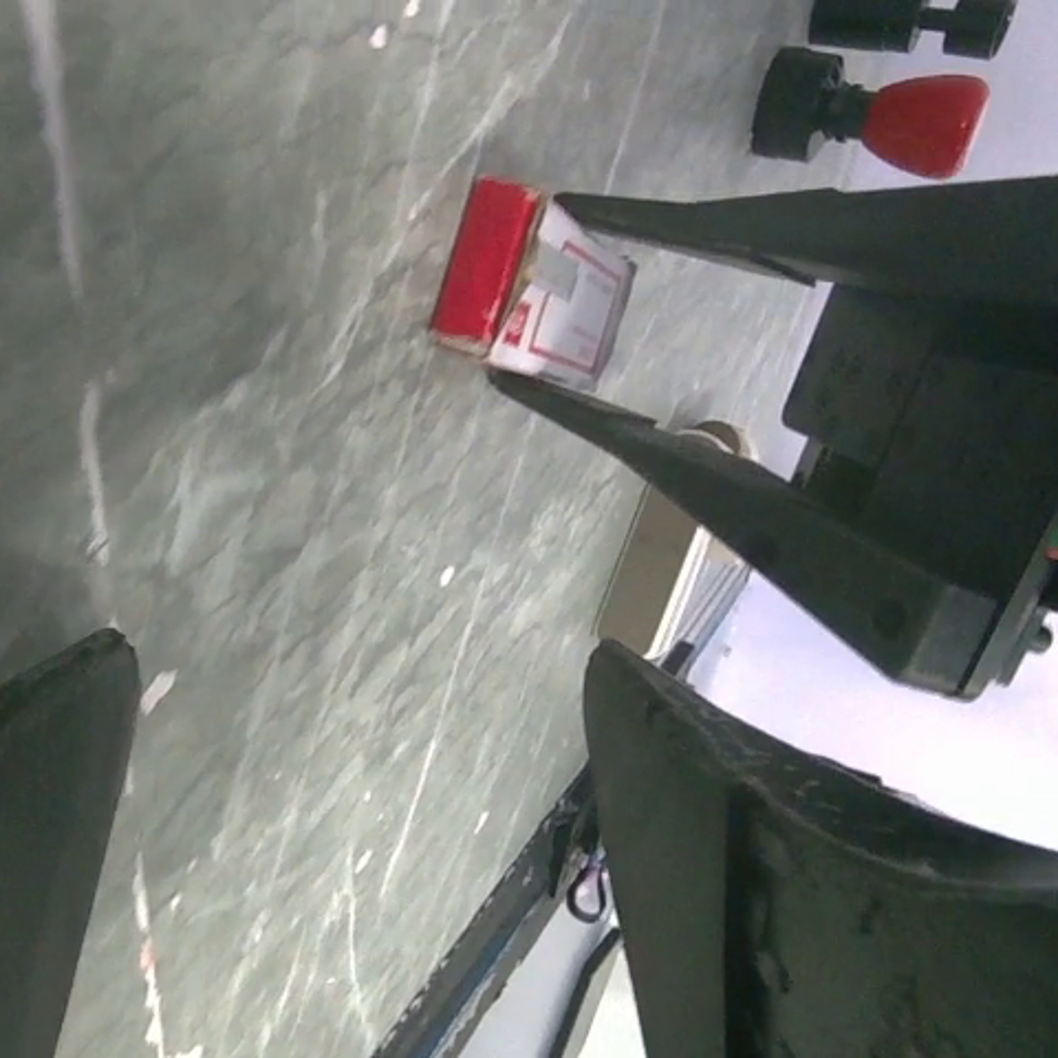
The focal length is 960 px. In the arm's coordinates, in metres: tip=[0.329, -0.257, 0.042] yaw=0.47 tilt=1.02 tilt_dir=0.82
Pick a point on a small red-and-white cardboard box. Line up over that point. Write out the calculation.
Small red-and-white cardboard box: pixel (536, 285)
Where the gripper would land: (177, 565)
Offset right in the picture ≈ 0.102 m
Offset up in the picture ≈ 0.024 m
Picture right, in the arm's axes = (cos(yaw), sin(yaw)) = (cos(0.47), sin(0.47)) = (0.892, 0.453)
Picture up, in the arm's axes = (-sin(yaw), cos(yaw)) = (-0.453, 0.892)
Move = offset right · picture right + offset up · picture up = 0.102 · (0.892, 0.453) + 0.024 · (-0.453, 0.892) = (0.080, 0.068) m
Goal = tip + move = (0.329, -0.257) + (0.080, 0.068) = (0.409, -0.189) m
Length of the move = √(0.080² + 0.068²) = 0.105 m
Already lined up (within 0.02 m)? 0.105 ≥ 0.02, so no
